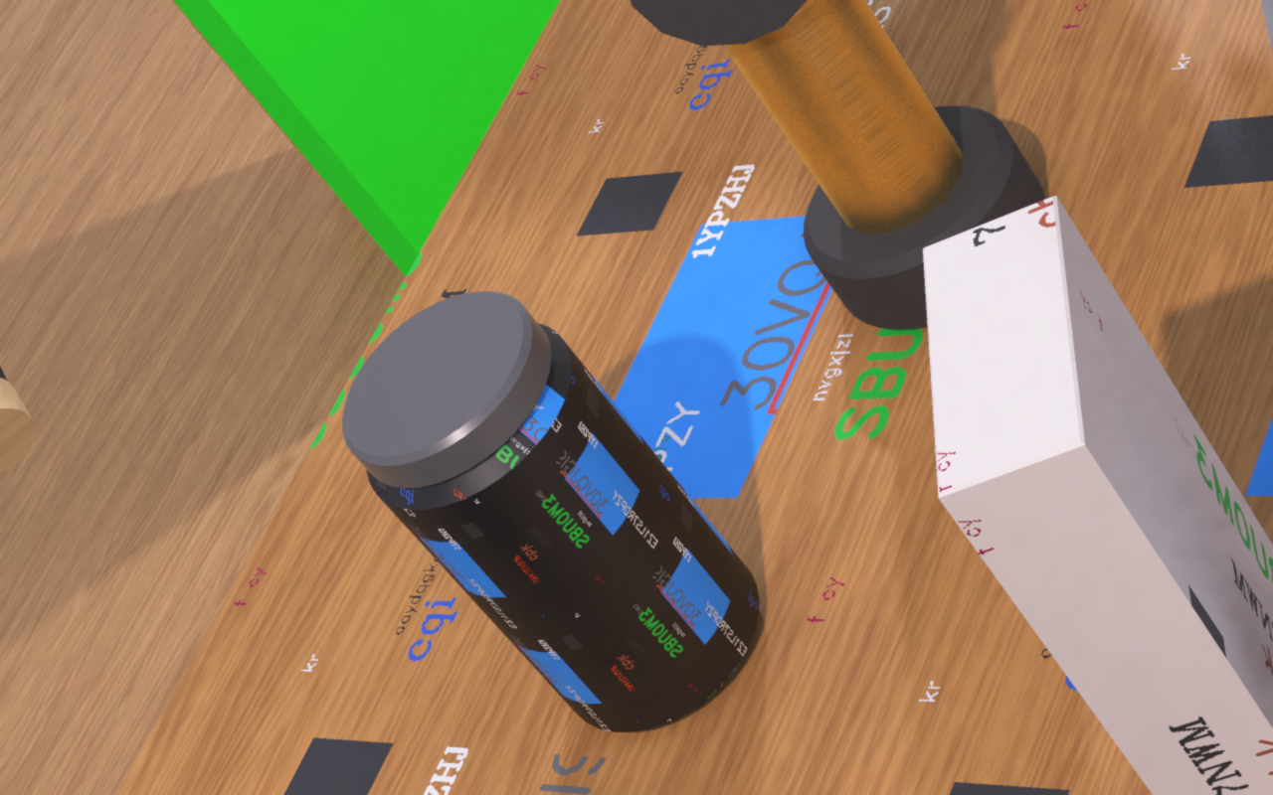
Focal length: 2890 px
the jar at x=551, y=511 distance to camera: 87.9 centimeters
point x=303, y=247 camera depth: 260.1 centimeters
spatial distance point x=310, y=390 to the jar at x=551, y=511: 158.5 centimeters
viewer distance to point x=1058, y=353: 69.7 centimeters
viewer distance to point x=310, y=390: 244.4 centimeters
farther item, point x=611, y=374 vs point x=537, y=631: Point x=611, y=374
